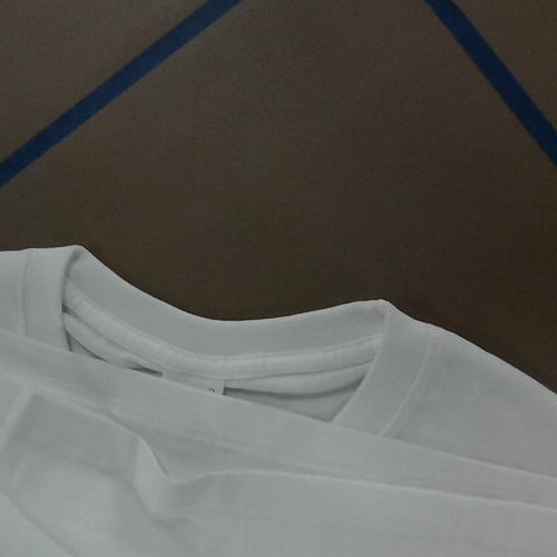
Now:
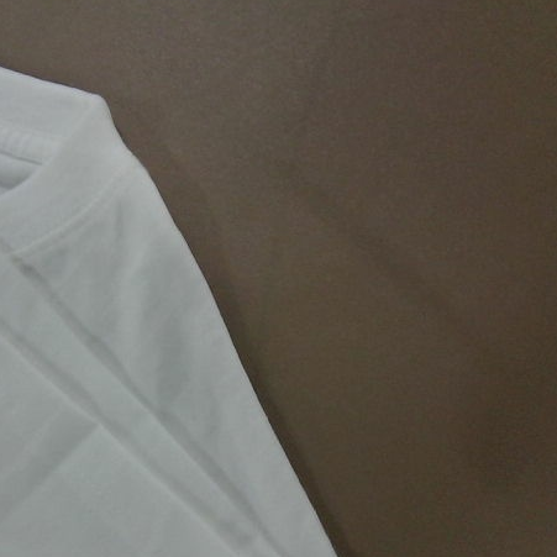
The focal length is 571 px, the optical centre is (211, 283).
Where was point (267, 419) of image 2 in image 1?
out of view
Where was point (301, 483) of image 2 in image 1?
out of view
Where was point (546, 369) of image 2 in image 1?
out of view
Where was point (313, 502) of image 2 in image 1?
out of view
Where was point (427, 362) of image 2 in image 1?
out of view
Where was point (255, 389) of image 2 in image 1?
out of view
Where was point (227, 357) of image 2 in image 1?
out of view
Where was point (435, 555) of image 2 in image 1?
out of view
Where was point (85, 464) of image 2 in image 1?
out of view
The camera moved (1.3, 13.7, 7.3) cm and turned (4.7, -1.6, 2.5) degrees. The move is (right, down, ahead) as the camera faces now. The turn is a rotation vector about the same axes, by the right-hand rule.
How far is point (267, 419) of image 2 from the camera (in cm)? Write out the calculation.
In image 1: out of view, so can't triangulate
Estimated depth ≈ 17.8 cm
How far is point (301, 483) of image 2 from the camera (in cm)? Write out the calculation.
In image 1: out of view, so can't triangulate
Estimated depth ≈ 17.8 cm
